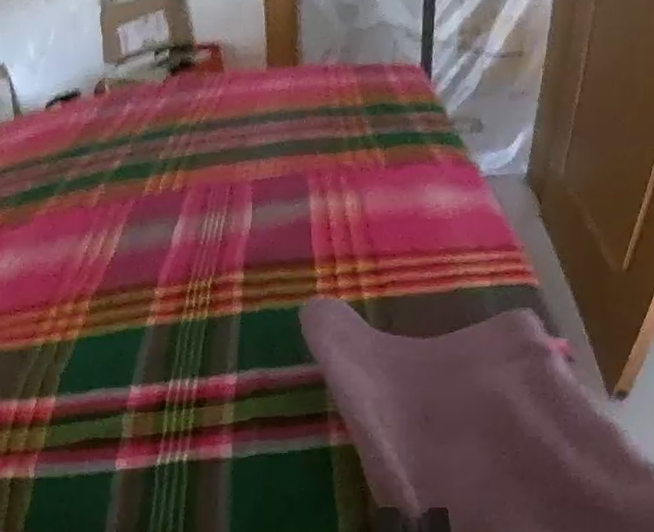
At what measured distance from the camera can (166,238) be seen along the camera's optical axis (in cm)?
29.5

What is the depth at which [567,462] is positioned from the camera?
0.454 feet

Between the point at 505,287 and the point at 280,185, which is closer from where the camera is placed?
the point at 505,287

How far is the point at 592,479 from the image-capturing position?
13.1 centimetres

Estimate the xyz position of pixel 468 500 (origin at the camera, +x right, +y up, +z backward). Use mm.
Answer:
(40, -67, -141)

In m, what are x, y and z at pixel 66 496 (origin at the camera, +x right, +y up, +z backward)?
(-0.096, -0.075, -0.165)

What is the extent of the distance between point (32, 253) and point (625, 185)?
42.65 inches

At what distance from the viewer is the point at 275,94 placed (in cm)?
50.3

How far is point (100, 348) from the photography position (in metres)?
0.225

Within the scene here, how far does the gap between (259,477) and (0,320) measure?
0.599ft

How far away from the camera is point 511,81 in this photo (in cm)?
169.4

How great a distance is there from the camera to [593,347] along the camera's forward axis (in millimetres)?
1154

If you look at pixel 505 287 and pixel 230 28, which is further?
pixel 230 28

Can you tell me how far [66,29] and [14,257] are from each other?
1325 millimetres

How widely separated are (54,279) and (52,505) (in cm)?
14.6

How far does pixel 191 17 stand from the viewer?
1.315 metres
